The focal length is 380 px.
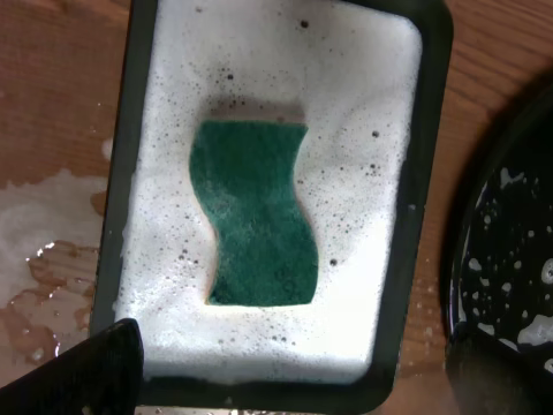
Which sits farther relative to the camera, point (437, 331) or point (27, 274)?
point (437, 331)

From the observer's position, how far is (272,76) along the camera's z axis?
0.24m

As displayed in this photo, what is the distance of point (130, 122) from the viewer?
0.23 m

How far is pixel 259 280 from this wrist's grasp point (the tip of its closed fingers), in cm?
13.9

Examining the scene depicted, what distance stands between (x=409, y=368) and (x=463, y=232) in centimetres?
11.2

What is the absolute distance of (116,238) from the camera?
0.763 ft

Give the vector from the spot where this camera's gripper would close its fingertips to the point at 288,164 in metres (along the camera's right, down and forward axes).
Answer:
(0.004, -0.060, 0.136)

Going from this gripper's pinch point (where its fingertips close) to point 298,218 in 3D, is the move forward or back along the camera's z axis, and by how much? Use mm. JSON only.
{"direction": "forward", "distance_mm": 141}

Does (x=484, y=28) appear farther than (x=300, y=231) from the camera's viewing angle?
Yes

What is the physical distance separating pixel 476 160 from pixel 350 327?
15.6 centimetres

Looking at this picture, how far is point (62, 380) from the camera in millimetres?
66

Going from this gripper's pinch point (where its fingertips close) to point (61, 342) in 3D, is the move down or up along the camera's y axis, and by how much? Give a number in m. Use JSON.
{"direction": "down", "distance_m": 0.055}

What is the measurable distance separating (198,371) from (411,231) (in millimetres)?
171

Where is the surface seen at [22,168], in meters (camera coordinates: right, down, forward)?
(-0.158, -0.024, 0.239)

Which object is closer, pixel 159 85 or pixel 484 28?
pixel 159 85

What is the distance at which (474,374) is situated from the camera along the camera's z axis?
80mm

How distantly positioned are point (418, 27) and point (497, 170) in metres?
0.12

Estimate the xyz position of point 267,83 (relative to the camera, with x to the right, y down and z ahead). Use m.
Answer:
(-0.005, -0.080, 0.243)

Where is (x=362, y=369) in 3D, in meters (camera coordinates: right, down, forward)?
(0.060, 0.114, 0.259)

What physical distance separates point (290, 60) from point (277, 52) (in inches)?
0.40

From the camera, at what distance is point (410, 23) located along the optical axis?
25.1cm

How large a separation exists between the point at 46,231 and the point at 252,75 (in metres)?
0.17

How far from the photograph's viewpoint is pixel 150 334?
242 millimetres

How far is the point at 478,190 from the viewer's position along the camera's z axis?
264 mm

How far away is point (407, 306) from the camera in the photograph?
0.25 m
